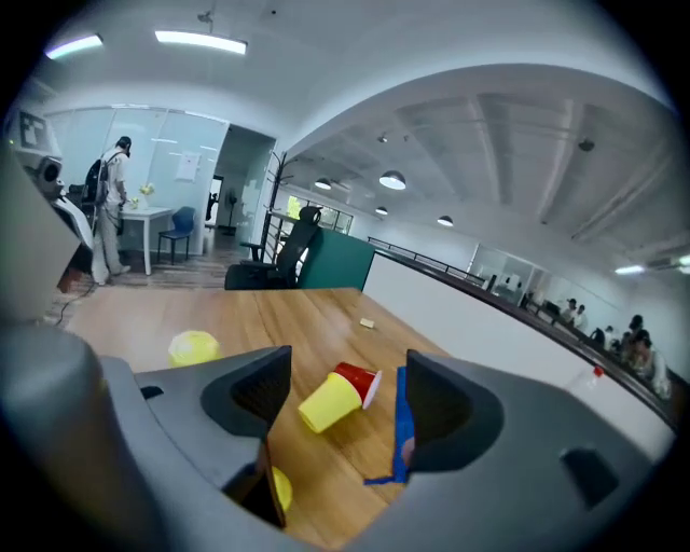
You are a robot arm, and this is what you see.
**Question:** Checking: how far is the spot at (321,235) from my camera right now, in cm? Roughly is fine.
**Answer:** I'd estimate 119 centimeters.

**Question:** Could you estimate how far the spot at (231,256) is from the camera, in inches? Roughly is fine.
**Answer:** I'd estimate 108 inches.

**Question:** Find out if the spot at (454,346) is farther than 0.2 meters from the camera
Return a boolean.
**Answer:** True

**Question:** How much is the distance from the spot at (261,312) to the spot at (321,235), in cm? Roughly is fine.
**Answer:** About 87 centimeters apart.

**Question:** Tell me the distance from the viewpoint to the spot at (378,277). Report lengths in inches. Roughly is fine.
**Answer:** About 29 inches.

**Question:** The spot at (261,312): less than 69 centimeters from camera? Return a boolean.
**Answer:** True

